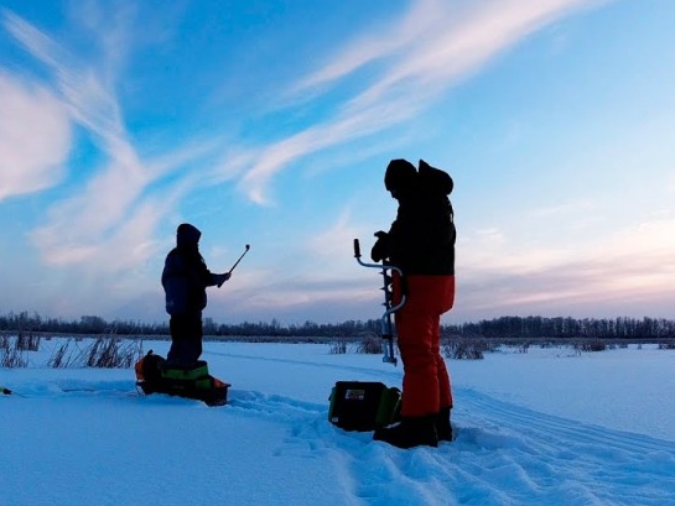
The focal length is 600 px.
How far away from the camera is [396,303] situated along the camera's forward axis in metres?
4.16

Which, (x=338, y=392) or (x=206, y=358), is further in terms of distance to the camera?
(x=206, y=358)

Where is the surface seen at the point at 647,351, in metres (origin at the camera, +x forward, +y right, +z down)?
(19.10, 9.48, 3.09)

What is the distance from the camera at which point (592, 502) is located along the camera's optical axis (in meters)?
2.40

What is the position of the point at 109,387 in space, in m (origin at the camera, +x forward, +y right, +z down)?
(6.45, -2.52, 1.50)

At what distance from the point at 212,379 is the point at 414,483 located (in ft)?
11.6

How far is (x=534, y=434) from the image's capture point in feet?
14.1

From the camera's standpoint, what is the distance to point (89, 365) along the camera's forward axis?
945cm

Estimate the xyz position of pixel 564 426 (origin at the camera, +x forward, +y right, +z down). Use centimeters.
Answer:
(467, 172, 133)

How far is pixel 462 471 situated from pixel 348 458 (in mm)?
604

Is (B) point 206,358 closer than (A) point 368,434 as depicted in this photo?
No

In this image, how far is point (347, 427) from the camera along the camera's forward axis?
4365 mm

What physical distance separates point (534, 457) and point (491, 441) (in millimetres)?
479

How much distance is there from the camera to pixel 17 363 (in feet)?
28.6

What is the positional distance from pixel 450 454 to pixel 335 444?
2.30 feet

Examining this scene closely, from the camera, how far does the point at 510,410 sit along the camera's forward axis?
18.6 feet

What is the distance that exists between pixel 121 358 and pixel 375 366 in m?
4.42

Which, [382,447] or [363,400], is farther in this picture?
[363,400]

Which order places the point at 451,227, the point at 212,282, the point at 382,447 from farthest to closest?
the point at 212,282 > the point at 451,227 > the point at 382,447

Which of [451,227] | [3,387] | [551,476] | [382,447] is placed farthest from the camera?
[3,387]

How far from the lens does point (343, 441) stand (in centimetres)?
384

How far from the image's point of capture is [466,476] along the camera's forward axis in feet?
10.1

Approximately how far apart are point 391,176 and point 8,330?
11.9 m
